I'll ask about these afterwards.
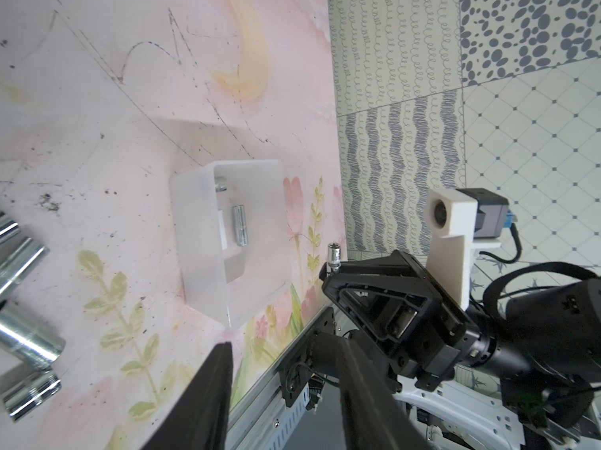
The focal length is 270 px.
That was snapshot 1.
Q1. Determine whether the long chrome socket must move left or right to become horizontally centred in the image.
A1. right

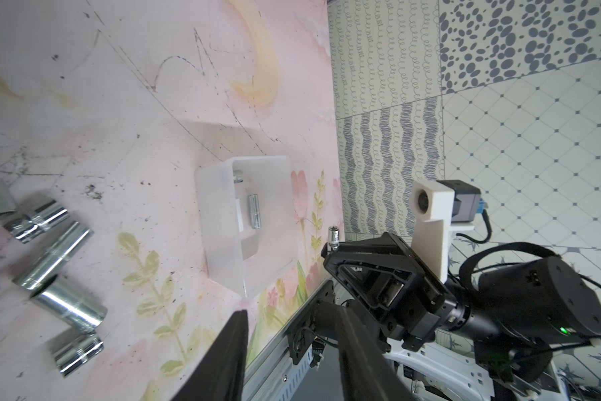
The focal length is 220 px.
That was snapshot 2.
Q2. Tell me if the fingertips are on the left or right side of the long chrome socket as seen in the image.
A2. right

